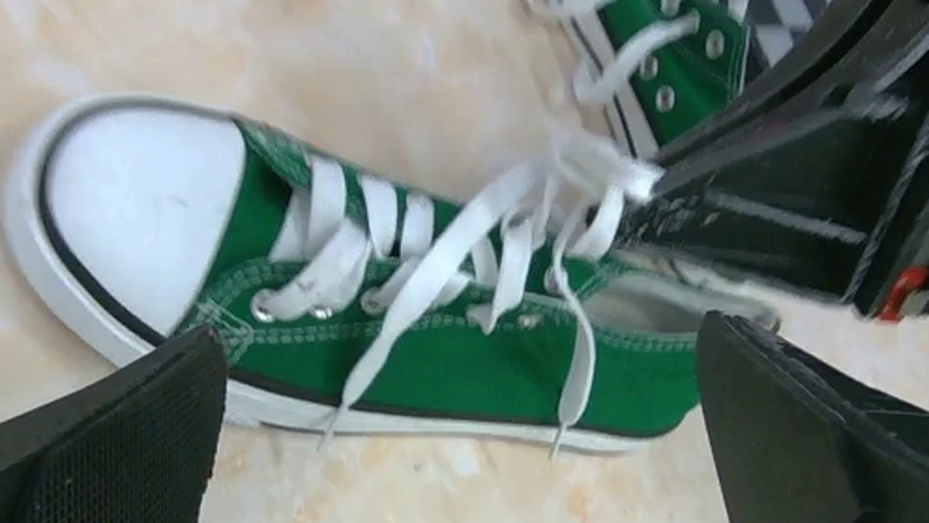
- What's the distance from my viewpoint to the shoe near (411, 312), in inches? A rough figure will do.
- Roughly 10 in.
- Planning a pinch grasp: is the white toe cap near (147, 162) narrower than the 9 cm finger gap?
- Yep.
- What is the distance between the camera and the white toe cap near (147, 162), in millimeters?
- Roughly 231 mm.
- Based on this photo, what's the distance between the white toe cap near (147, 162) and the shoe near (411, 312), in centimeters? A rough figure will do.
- Roughly 9 cm.
